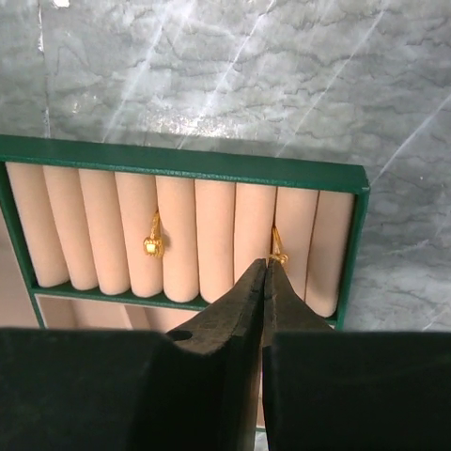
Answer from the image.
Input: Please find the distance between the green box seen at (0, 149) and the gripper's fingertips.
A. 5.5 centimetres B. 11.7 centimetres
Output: B. 11.7 centimetres
